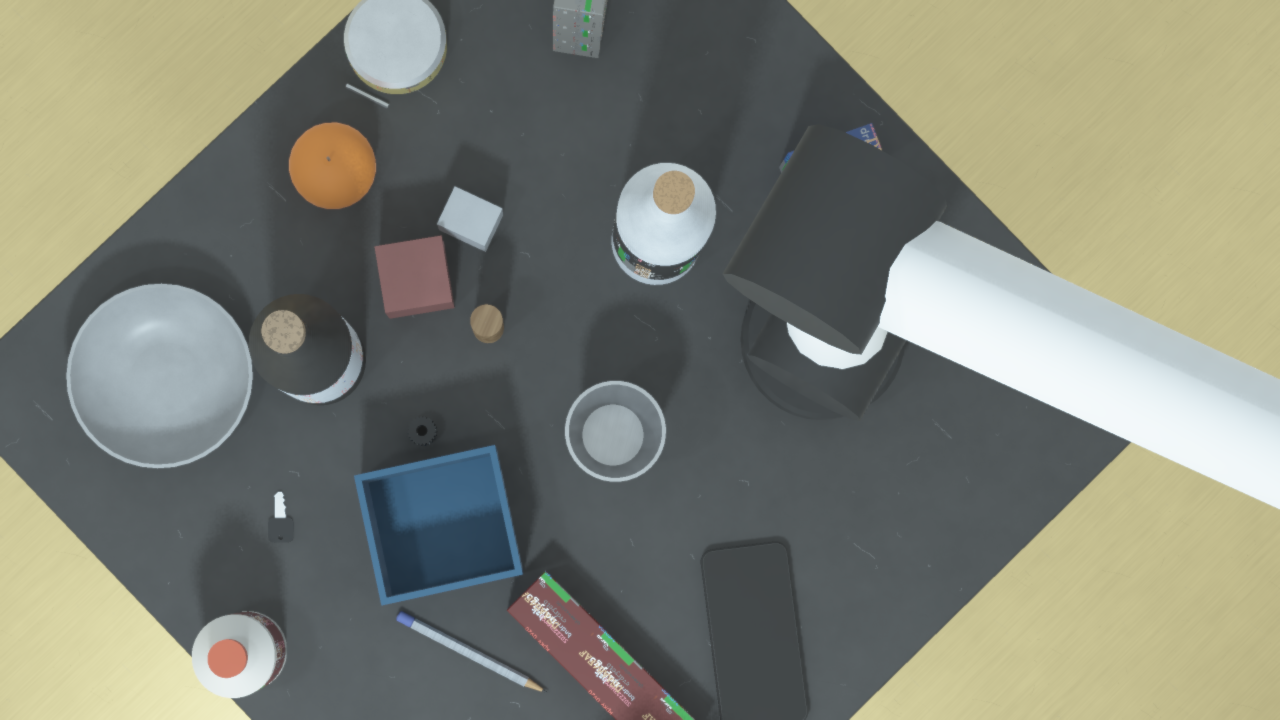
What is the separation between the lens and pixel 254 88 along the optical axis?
2.991 m

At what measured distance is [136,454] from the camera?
204.1 centimetres

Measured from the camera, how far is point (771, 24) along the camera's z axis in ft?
6.935

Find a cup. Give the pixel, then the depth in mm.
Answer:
(615,431), 2080 mm

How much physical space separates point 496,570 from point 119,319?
377mm

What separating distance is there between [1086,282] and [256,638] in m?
1.389

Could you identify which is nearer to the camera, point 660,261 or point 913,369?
point 660,261

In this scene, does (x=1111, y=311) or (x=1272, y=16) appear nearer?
(x=1111, y=311)

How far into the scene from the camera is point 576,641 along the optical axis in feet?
6.670

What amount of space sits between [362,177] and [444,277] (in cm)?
10.7

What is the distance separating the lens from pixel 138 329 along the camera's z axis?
206.7 cm

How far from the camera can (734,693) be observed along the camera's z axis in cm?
206.4

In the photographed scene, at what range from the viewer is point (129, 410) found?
2.066m

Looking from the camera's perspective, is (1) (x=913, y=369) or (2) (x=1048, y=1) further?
(2) (x=1048, y=1)

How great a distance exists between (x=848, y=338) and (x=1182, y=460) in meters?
0.252

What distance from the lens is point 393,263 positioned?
2.032 meters

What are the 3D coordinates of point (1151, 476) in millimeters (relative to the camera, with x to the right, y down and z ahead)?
(620, 141, 2999)

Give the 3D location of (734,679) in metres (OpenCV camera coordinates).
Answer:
(0.079, 0.267, 2.065)
